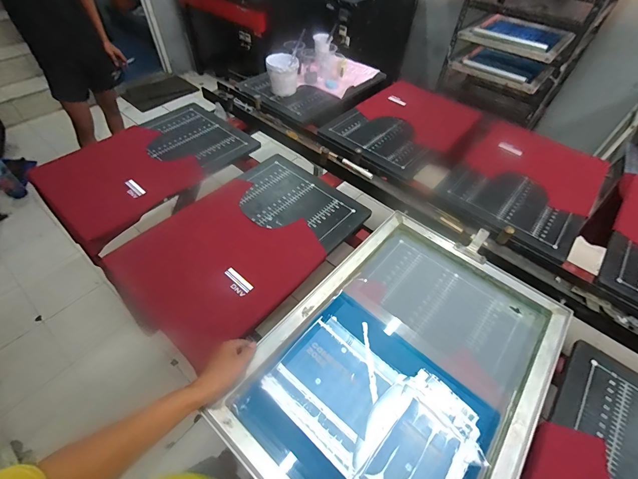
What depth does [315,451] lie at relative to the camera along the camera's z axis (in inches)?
20.37

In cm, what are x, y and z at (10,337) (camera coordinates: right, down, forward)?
(-134.4, 42.9, 135.6)

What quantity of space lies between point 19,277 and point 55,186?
3.225 ft

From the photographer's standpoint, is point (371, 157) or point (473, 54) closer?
point (371, 157)

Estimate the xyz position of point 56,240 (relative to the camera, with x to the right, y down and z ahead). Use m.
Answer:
(-1.367, 0.004, 1.618)

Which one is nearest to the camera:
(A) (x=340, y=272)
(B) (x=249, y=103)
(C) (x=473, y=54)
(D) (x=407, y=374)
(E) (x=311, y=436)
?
(E) (x=311, y=436)

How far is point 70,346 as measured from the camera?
4.484 ft

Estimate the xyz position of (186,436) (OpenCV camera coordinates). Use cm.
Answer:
(-50.0, 74.2, 117.4)

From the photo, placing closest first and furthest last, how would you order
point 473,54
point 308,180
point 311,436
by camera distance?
point 311,436 → point 308,180 → point 473,54

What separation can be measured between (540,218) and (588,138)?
1.555 metres

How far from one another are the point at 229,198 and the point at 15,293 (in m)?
1.351

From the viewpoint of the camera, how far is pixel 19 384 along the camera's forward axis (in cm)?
125.4

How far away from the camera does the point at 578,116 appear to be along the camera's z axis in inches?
75.88

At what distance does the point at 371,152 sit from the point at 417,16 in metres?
1.784

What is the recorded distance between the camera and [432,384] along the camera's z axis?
1.949 ft

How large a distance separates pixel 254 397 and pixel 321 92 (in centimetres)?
117.0

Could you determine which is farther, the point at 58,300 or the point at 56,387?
the point at 58,300

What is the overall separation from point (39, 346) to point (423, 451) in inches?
63.87

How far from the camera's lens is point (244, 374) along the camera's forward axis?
55.8 centimetres

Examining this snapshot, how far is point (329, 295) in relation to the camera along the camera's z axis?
0.684 m

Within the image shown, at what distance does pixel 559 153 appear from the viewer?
1090 millimetres

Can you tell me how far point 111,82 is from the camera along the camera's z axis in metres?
1.674

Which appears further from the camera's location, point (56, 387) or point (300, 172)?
point (56, 387)
